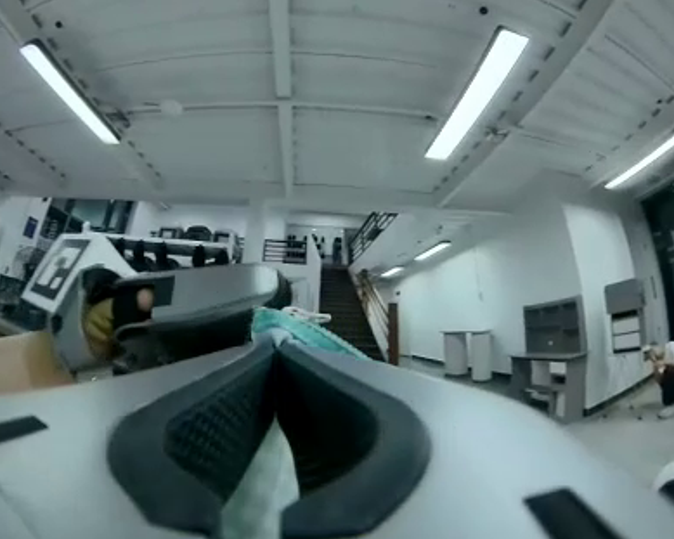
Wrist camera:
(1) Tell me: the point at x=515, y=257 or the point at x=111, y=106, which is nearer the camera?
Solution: The point at x=111, y=106
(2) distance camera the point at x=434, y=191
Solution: 11.9 feet
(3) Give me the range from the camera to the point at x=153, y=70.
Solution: 4.5 feet
